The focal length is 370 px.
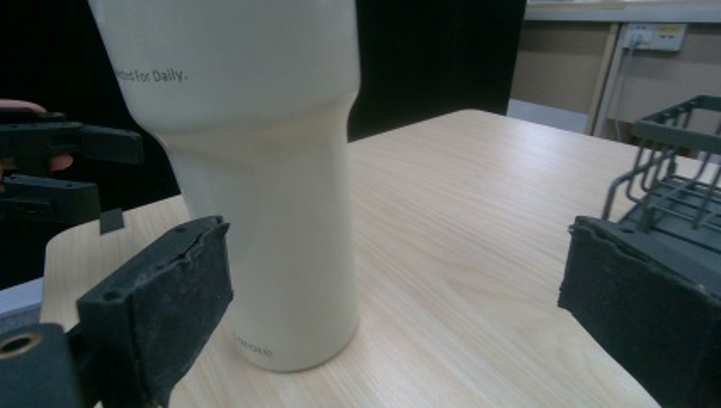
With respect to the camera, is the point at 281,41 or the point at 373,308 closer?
the point at 281,41

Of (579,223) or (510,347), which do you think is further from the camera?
(510,347)

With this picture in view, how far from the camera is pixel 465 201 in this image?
0.358 metres

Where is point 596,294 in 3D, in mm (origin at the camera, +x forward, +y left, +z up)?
(82, -53, -20)

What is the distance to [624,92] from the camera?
1.452 m

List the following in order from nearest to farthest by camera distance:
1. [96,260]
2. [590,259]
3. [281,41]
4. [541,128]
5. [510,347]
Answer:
1. [590,259]
2. [281,41]
3. [510,347]
4. [96,260]
5. [541,128]

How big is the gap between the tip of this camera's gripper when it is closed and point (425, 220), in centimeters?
22.7

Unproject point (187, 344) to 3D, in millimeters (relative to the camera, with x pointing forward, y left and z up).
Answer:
(73, 34, -28)

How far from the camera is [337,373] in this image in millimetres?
203

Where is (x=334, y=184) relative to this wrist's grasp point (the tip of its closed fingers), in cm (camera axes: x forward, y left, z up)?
(5.5, 2.0, 1.5)

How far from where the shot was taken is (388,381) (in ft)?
0.645

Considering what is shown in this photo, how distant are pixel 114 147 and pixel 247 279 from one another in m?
0.181

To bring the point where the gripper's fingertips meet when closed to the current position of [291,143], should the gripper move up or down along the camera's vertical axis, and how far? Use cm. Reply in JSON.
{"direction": "up", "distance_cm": 2.9}

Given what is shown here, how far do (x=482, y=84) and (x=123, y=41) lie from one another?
133.4 centimetres

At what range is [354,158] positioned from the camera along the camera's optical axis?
1.530 feet

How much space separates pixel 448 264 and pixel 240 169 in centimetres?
18.8

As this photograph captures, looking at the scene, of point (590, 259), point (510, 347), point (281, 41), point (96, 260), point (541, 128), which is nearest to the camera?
point (590, 259)

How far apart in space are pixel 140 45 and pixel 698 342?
15.4 cm

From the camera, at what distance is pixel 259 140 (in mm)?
133

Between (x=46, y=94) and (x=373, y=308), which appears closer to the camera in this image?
(x=373, y=308)

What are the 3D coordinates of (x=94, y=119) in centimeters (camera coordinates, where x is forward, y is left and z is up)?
(73.0, 52.8, 16.7)

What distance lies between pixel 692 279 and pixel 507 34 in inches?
55.32

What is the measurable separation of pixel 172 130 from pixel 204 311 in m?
0.077

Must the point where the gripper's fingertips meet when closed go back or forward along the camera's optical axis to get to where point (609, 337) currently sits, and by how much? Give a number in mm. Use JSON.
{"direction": "back", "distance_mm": 33}

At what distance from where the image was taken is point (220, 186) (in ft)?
0.475

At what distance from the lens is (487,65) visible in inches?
49.82

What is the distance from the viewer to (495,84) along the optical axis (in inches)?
52.88
